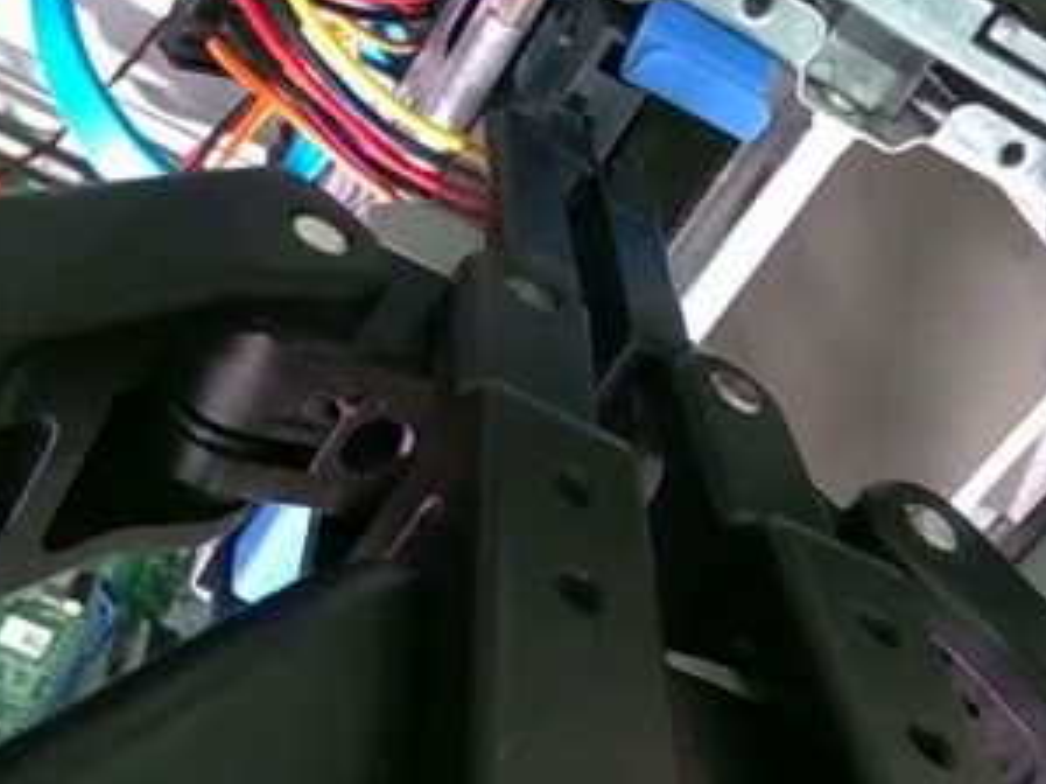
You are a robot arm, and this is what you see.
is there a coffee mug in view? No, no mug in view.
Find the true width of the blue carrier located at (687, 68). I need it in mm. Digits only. 10
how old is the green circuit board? Can't tell its age from a photo.
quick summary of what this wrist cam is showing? A black multi-jointed gripper reaching into what looks like the inside of a computer or server, with coloured cables, metal framing, blue plastic parts and a green circuit board around it.
